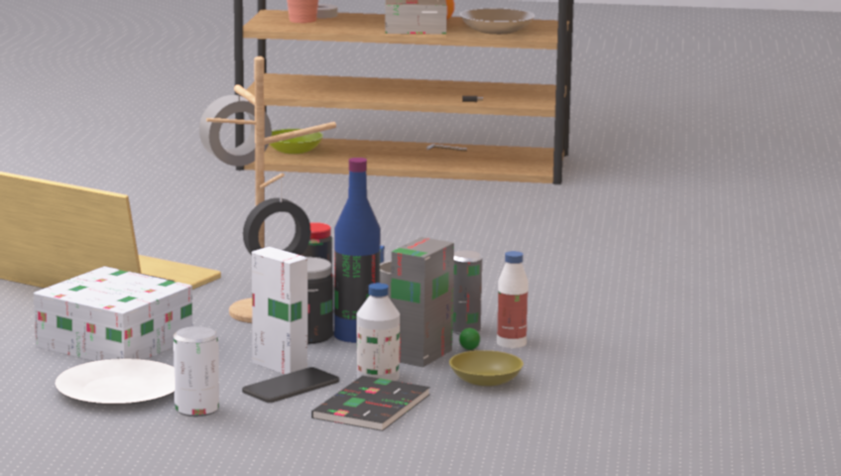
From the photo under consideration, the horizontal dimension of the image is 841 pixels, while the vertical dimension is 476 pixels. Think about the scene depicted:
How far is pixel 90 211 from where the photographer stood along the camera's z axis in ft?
11.932

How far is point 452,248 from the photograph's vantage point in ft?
11.293

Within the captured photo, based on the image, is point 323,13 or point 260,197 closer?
point 260,197

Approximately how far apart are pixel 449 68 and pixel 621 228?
154.4cm

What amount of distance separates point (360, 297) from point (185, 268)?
493mm

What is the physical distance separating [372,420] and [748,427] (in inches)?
21.96

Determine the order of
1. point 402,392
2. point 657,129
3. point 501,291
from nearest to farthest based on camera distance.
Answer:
point 402,392
point 501,291
point 657,129

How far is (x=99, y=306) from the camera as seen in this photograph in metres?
3.392

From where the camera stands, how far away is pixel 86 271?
3706 mm

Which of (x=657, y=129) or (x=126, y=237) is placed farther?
(x=657, y=129)

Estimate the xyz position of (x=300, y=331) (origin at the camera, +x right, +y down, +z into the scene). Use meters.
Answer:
(-0.188, 0.147, 3.367)

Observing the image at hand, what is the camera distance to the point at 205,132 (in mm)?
3646

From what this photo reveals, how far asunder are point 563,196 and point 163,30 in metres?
2.043

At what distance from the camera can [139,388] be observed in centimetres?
329.6

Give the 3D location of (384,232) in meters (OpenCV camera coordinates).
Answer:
(-0.070, -0.011, 4.157)

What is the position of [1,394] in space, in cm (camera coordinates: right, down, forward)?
(-63.9, 23.8, 327.4)

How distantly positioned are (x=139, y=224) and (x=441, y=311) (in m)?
0.956

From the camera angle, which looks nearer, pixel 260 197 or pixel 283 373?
pixel 283 373

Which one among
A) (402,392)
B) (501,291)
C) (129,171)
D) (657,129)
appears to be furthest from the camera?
(657,129)

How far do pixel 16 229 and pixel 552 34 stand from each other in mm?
1322

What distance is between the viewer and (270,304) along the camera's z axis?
336.7cm

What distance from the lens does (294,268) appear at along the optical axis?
130.97 inches

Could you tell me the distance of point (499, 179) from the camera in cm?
454.3
